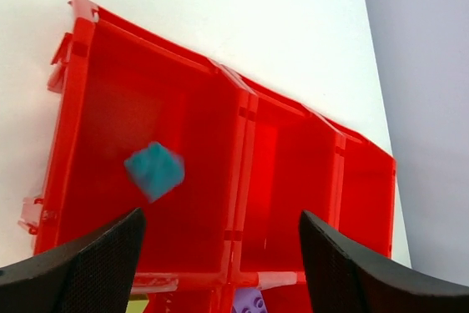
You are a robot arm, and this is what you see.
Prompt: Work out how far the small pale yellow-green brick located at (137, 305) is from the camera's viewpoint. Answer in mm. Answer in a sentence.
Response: In camera coordinates, the small pale yellow-green brick located at (137, 305) has a depth of 235 mm.

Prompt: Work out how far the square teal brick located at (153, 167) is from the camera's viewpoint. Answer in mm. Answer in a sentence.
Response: In camera coordinates, the square teal brick located at (153, 167) has a depth of 247 mm.

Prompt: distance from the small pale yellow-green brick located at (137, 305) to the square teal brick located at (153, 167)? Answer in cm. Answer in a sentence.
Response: The real-world distance between the small pale yellow-green brick located at (137, 305) and the square teal brick located at (153, 167) is approximately 10.1 cm.

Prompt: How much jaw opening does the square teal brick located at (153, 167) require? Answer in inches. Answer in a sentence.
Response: The physical width of the square teal brick located at (153, 167) comes out to 1.5 in.

